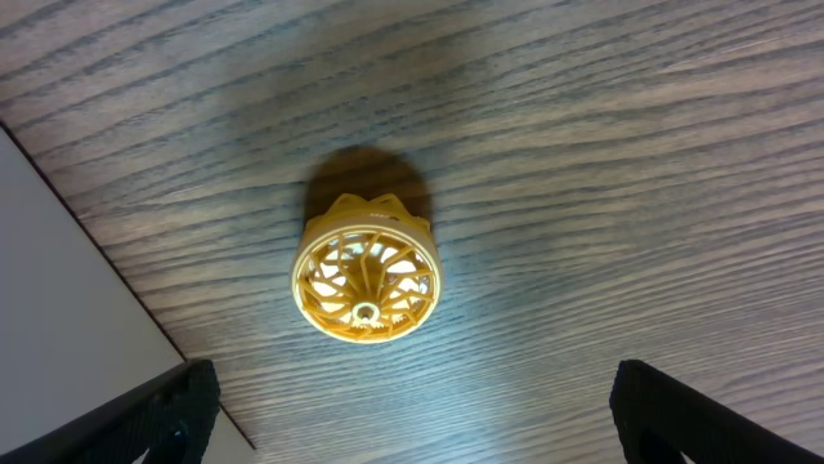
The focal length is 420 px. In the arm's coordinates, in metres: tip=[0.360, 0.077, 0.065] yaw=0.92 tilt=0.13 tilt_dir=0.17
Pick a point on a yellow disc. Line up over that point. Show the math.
Yellow disc: pixel (367, 272)
Where the gripper would land: (395, 269)
Offset right in the image ~ -0.009 m
Offset up in the image ~ 0.001 m
Image right, in the arm's axes = (cos(yaw), sin(yaw)) = (cos(0.92), sin(0.92)) = (0.606, 0.796)
Image up, in the arm's axes = (-sin(yaw), cos(yaw)) = (-0.796, 0.606)
Move = offset right * image right + offset up * image up = -0.009 * (0.606, 0.796) + 0.001 * (-0.796, 0.606) = (-0.006, -0.007) m
Target = tip + move = (0.360, 0.077) + (-0.006, -0.007) = (0.354, 0.070) m
Distance to move = sqrt((-0.006)**2 + (-0.007)**2) = 0.009 m
Already lined up (within 0.02 m)? 0.009 < 0.02, so yes
